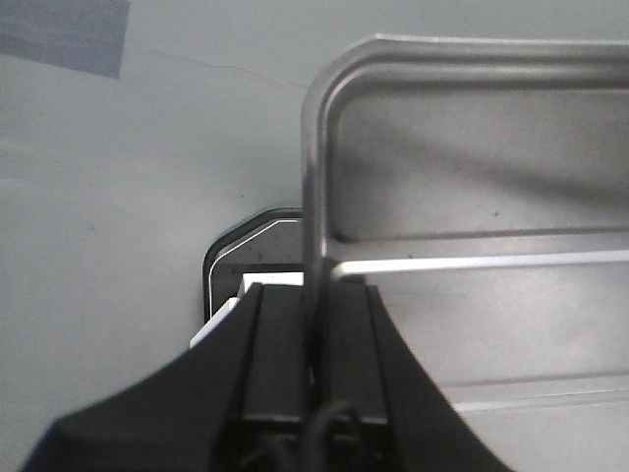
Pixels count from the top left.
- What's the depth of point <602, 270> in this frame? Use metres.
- From the viewpoint of this photo, point <602, 270> is 0.171 metres away.
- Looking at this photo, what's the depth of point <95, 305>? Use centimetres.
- In this image, the depth of point <95, 305> is roughly 94.8 centimetres.
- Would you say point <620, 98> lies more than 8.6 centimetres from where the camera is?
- yes
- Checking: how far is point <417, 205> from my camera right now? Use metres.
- Point <417, 205> is at a depth of 0.155 metres.
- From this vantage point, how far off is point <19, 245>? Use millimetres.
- In this image, the depth of point <19, 245> is roughly 980 millimetres.
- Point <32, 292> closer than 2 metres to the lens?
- yes
